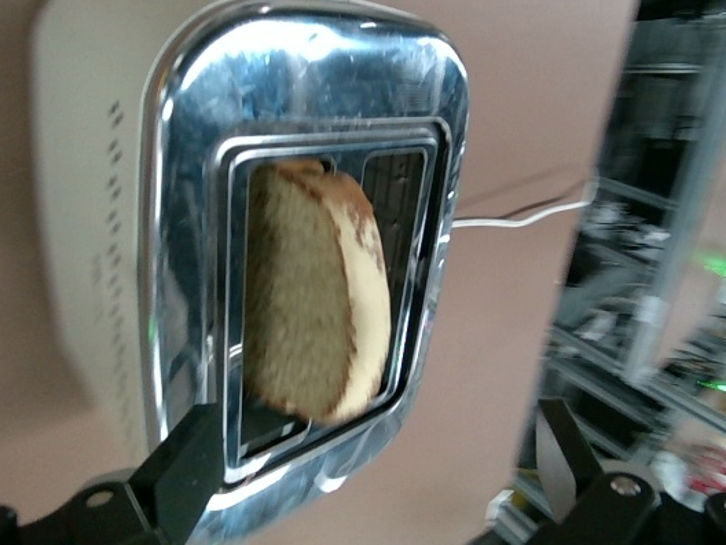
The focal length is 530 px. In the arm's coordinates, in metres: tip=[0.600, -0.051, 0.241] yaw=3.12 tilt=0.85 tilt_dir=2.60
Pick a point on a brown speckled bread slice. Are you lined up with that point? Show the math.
Brown speckled bread slice: at (314, 292)
Spot straight below the gripper: (243, 297)
Offset right in the picture ≈ 0.017 m
Offset up in the picture ≈ 0.006 m
Picture right, in the arm's axes = (cos(yaw), sin(yaw)) = (cos(3.12), sin(3.12)) = (-1.000, 0.022)
Picture up, in the arm's axes = (-sin(yaw), cos(yaw)) = (-0.022, -1.000)
Move = offset right · picture right + offset up · picture up = 0.017 · (-1.000, 0.022) + 0.006 · (-0.022, -1.000) = (-0.017, -0.006) m
Goal = tip + move = (0.600, -0.051) + (-0.017, -0.006) = (0.583, -0.057) m
Distance to move = √((-0.017)² + (-0.006)²) = 0.018 m
Lined up (within 0.02 m)? 0.018 < 0.02, so yes
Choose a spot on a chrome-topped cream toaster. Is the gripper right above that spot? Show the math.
Chrome-topped cream toaster: at (179, 215)
Spot straight below the gripper: (243, 297)
Offset right in the picture ≈ -0.020 m
Offset up in the picture ≈ 0.050 m
Picture right, in the arm's axes = (cos(yaw), sin(yaw)) = (cos(3.12), sin(3.12)) = (-1.000, 0.022)
Picture up, in the arm's axes = (-sin(yaw), cos(yaw)) = (-0.022, -1.000)
Move = offset right · picture right + offset up · picture up = -0.020 · (-1.000, 0.022) + 0.050 · (-0.022, -1.000) = (0.019, -0.050) m
Goal = tip + move = (0.600, -0.051) + (0.019, -0.050) = (0.619, -0.101) m
Distance to move = √(0.019² + (-0.050)²) = 0.053 m
Lined up (within 0.02 m)? 0.053 ≥ 0.02, so no
